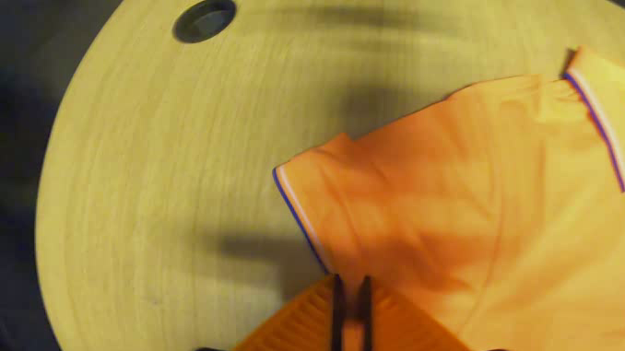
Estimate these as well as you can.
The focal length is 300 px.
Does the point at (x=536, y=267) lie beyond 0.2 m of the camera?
no

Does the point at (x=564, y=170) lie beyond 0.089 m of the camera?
yes

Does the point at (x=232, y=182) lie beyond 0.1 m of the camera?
yes

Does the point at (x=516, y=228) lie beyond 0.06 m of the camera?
yes

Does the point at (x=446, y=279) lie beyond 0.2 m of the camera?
no

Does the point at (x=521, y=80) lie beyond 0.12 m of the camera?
yes

